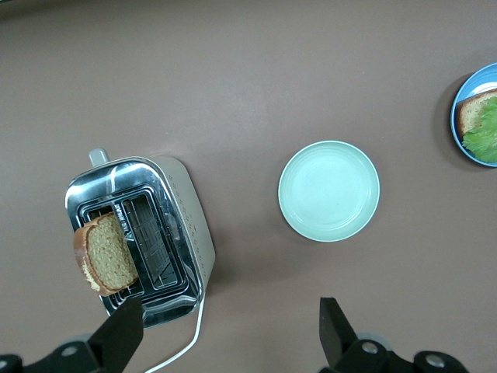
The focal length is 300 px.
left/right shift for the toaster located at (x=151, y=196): Left: 130 mm
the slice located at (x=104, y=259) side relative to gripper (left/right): Left
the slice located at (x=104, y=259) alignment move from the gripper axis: Left: 188 mm, down: 53 mm
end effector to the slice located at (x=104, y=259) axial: 235 mm
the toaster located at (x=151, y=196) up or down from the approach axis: Up
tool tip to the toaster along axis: 261 mm
